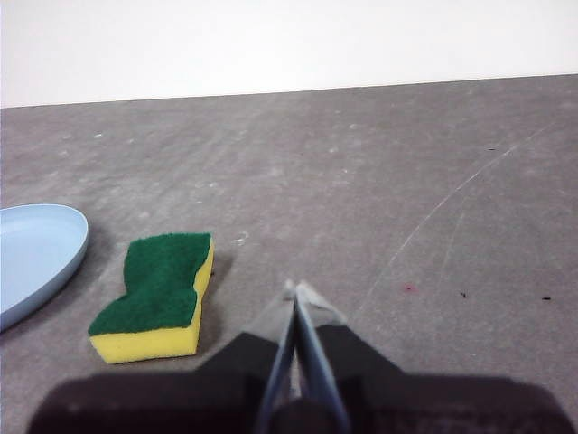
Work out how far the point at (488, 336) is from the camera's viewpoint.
0.261m
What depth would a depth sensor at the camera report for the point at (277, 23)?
0.734m
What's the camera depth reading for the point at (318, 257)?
0.348m
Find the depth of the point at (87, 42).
0.820m
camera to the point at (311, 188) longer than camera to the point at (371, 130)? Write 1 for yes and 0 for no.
0
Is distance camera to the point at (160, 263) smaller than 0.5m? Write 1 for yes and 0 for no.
1
